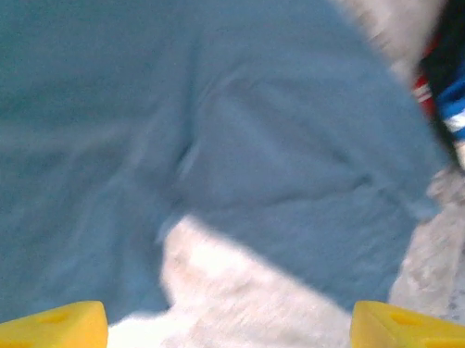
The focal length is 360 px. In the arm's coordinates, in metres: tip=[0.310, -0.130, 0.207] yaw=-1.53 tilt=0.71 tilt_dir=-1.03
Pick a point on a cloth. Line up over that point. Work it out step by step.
Cloth: pixel (106, 101)
Spot straight below the gripper: (57, 207)
Offset right in the picture ≈ 0.036 m
Offset up in the picture ≈ 0.074 m
Picture right, in the arm's axes = (cos(yaw), sin(yaw)) = (cos(-1.53), sin(-1.53)) = (0.041, -0.999)
Picture up, in the arm's axes = (-sin(yaw), cos(yaw)) = (0.999, 0.041)
Move = offset right × picture right + offset up × picture up = 0.036 × (0.041, -0.999) + 0.074 × (0.999, 0.041) = (0.075, -0.033) m
New position = tip + move = (0.310, -0.130) + (0.075, -0.033) = (0.385, -0.163) m
Distance to move = √(0.075² + (-0.033)²) = 0.082 m
Lined up before the move (within 0.02 m)? 0.082 ≥ 0.02, so no
